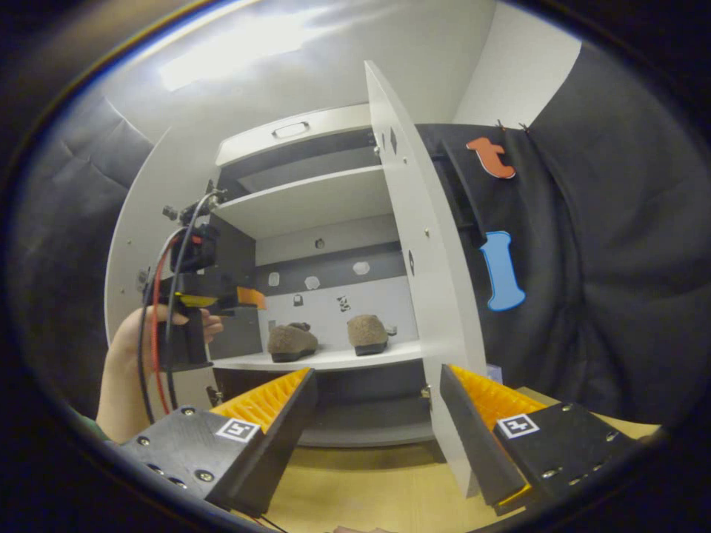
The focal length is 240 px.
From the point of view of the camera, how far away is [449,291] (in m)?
0.164

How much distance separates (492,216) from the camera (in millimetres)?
757

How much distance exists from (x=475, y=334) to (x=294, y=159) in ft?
2.340

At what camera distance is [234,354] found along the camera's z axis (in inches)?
21.51

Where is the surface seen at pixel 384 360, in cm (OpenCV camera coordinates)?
(4.6, 18.3, 37.3)

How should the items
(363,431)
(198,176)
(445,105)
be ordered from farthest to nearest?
(445,105)
(198,176)
(363,431)

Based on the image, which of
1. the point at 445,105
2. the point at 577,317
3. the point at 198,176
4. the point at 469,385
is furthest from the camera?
the point at 445,105

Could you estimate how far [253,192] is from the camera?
0.770 metres

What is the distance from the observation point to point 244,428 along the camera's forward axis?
63 mm

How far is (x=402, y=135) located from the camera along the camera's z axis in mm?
215

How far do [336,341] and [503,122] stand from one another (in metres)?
1.696

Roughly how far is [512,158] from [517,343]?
90.1 centimetres

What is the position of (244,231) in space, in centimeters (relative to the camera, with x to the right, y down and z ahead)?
(-37.5, -13.4, 72.5)

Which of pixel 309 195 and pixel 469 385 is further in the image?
pixel 309 195

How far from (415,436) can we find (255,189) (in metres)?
0.926

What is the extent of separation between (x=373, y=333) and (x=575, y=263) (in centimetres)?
88.5

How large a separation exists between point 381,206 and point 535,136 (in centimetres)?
100.4

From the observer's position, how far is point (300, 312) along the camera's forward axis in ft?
2.325

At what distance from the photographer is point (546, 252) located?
67.9 centimetres

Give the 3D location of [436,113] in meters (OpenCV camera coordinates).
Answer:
(0.726, -1.672, 1.724)

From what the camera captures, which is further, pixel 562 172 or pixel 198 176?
pixel 562 172

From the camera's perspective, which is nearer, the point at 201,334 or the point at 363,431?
the point at 201,334

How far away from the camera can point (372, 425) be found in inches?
15.82
